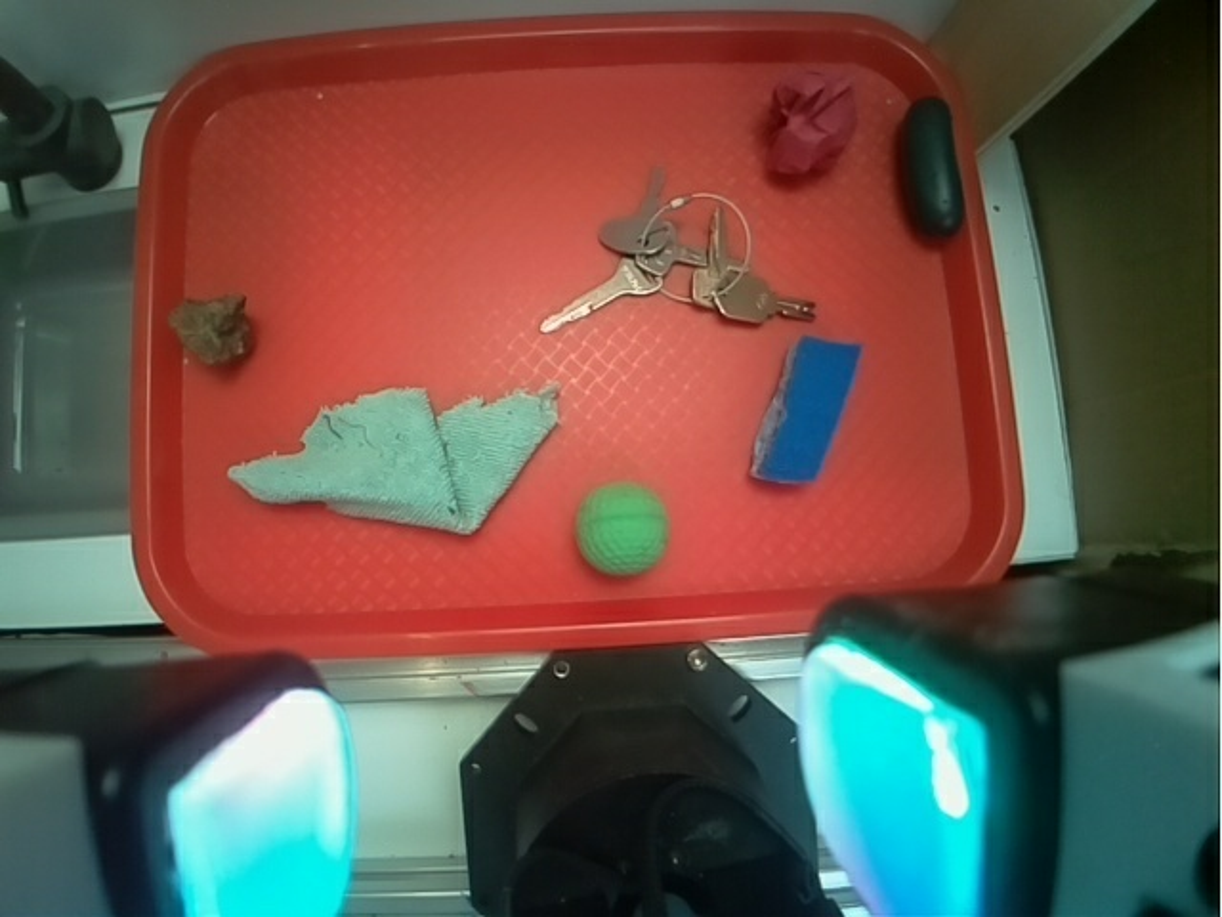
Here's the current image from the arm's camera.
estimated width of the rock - 3 cm.
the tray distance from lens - 29 cm.
